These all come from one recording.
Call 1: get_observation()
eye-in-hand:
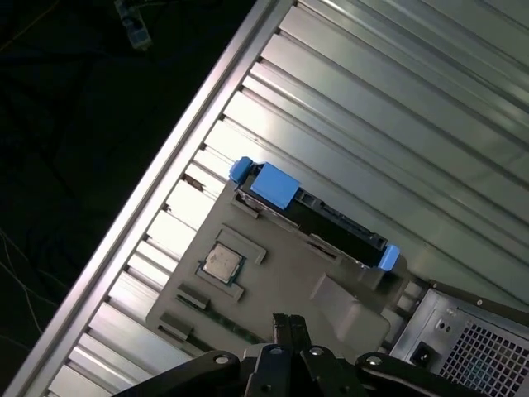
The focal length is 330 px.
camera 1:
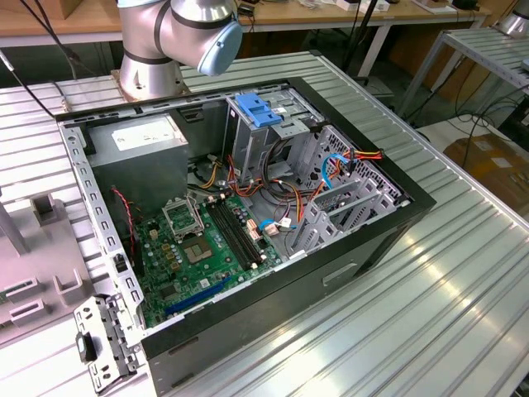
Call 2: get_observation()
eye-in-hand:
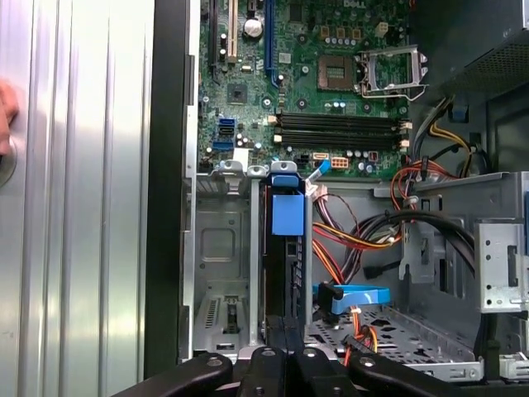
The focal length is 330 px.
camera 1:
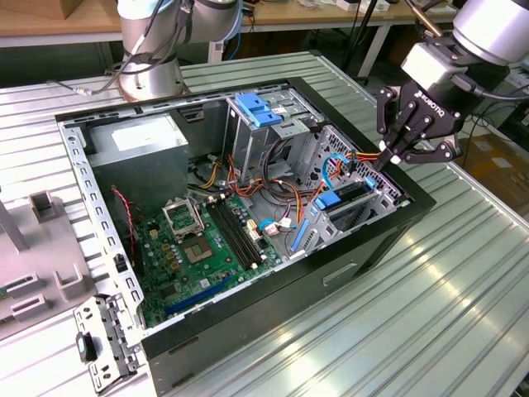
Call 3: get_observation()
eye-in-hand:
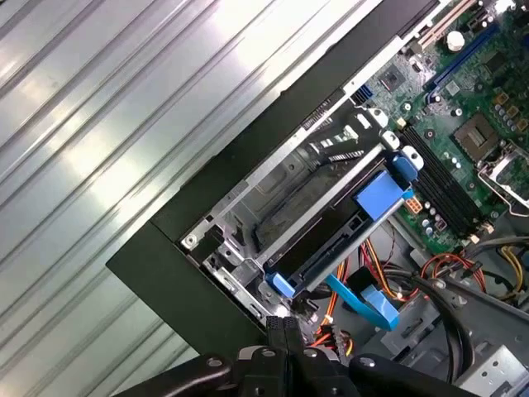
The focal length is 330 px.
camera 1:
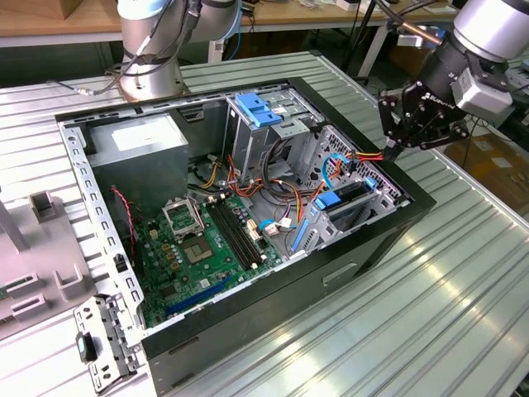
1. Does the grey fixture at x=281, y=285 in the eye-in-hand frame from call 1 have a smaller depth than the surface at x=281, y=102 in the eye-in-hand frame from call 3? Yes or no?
No
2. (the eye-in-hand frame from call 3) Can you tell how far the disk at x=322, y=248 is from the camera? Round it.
Approximately 21 cm
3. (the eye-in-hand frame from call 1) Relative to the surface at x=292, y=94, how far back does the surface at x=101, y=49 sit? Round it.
Approximately 78 cm
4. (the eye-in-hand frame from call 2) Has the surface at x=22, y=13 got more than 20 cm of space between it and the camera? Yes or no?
Yes
